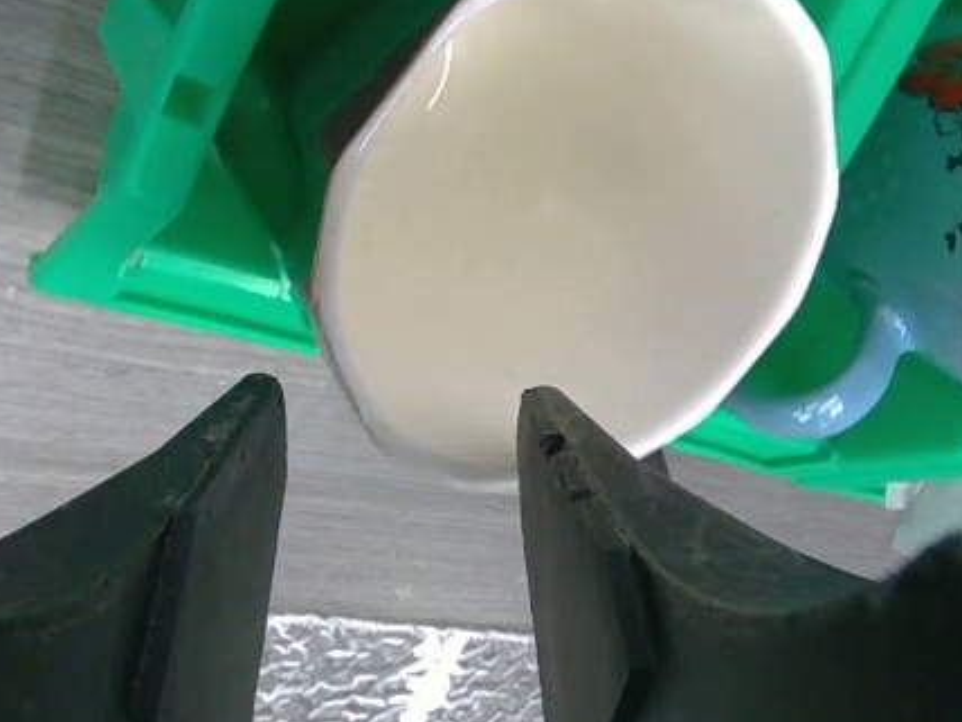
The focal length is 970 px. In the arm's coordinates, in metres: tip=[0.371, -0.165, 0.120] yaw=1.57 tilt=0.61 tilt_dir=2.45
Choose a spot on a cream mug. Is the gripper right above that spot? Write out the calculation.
Cream mug: pixel (572, 187)
Spot straight below the gripper: (396, 399)
Gap right in the image ~ 0.037 m
Gap up in the image ~ 0.025 m
Image right, in the arm's axes = (cos(yaw), sin(yaw)) = (cos(1.57), sin(1.57)) = (0.001, 1.000)
Image up, in the arm's axes = (-sin(yaw), cos(yaw)) = (-1.000, 0.001)
Move = gap right * image right + gap up * image up = 0.037 * (0.001, 1.000) + 0.025 * (-1.000, 0.001) = (-0.025, 0.037) m
New position = tip + move = (0.371, -0.165) + (-0.025, 0.037) = (0.346, -0.128) m
Length of the move = sqrt((-0.025)**2 + 0.037**2) = 0.045 m
Lined up (within 0.02 m)? 0.045 >= 0.02, so no
